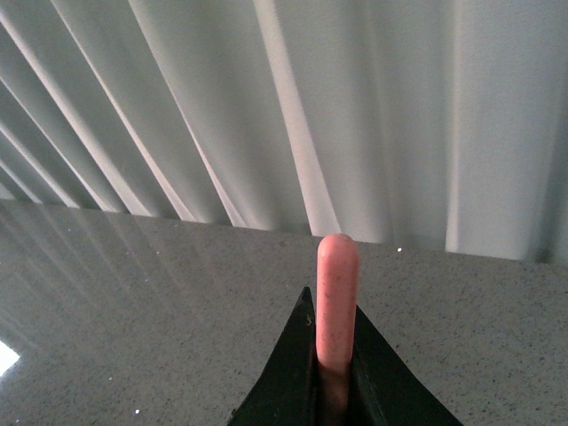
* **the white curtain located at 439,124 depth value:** 36.2cm.
